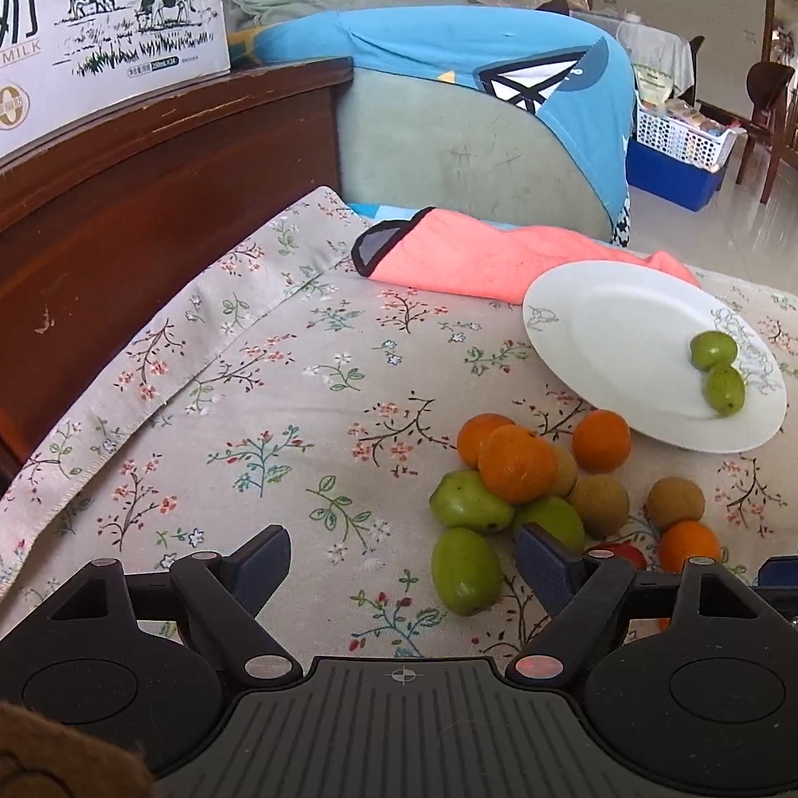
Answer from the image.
Between the orange at (516, 463) and the floral cloth at (296, 393), the object deeper in the scene is the floral cloth.
From the image, the width of the green fruit at (468, 581) is estimated at 27 millimeters.
The green fruit at (468, 581) appears at a camera distance of 171 millimeters.
The width of the orange at (516, 463) is 33 millimeters.
Measured from the camera, the white plate at (609, 326) is 303 millimeters away.
